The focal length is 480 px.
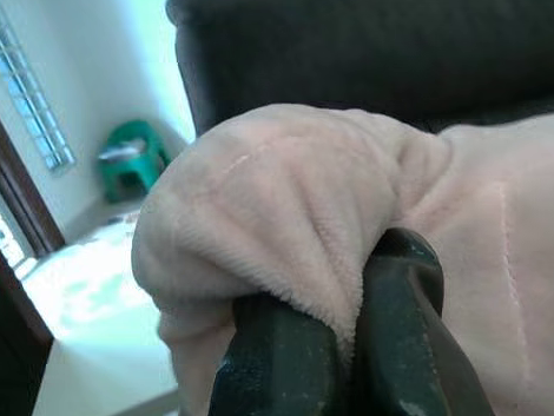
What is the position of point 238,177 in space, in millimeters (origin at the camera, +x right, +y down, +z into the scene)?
(-6, -5, 73)

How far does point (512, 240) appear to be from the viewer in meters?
0.100

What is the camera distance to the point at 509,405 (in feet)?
0.269

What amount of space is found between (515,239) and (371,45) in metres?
0.436

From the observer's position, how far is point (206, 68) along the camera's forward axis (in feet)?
1.807

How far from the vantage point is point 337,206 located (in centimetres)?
7.2

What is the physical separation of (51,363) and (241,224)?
41.21 inches

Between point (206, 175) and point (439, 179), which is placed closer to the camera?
point (206, 175)

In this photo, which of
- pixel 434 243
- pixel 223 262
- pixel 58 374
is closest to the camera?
pixel 223 262

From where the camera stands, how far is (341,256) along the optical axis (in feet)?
0.222

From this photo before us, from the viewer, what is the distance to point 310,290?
2.51 inches

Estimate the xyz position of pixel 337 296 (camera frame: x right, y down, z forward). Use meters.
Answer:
(0.008, 0.012, 0.064)

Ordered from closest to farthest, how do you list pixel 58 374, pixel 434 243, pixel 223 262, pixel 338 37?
pixel 223 262 < pixel 434 243 < pixel 338 37 < pixel 58 374

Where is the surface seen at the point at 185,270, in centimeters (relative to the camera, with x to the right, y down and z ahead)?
(-1.4, 1.0, 7.5)

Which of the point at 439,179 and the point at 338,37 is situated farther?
the point at 338,37

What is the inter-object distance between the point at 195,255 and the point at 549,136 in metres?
0.096

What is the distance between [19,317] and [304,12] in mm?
871

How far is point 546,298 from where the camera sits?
91 millimetres

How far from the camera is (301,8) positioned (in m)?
0.506

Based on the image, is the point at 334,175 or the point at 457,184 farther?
the point at 457,184

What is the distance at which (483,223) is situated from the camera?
103 millimetres

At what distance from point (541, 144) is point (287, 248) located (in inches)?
3.28

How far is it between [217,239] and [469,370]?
38mm
